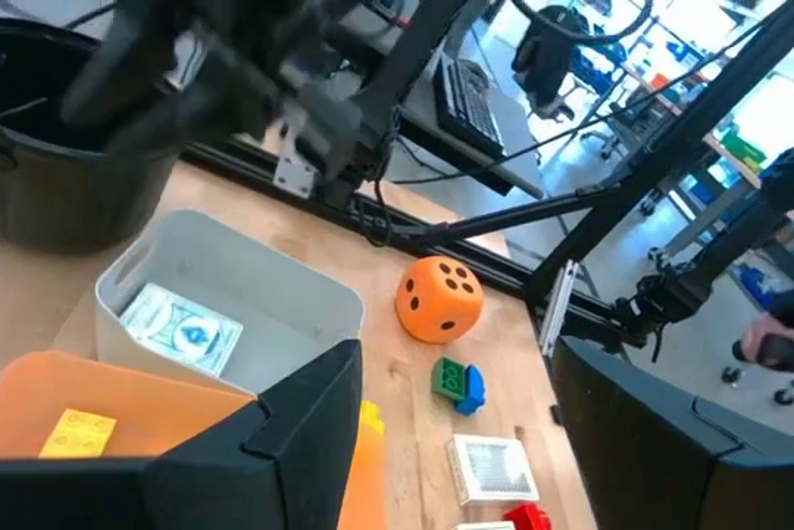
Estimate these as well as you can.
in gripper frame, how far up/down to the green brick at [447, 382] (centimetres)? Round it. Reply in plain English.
In the gripper's frame, the vertical correction needed to align with the green brick at [447, 382] is 25 centimetres down.
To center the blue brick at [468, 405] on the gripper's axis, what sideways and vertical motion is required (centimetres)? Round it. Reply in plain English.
In the gripper's frame, pointing the fingers straight at the blue brick at [468, 405] calls for a shift of 5 centimetres right and 27 centimetres down.
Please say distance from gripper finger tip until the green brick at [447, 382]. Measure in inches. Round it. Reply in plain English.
The separation between the fingertips and the green brick at [447, 382] measures 17 inches.
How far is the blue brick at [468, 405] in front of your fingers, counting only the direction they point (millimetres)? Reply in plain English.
Along the gripper's pointing direction, the blue brick at [468, 405] lies ahead of the fingertips by 352 millimetres.
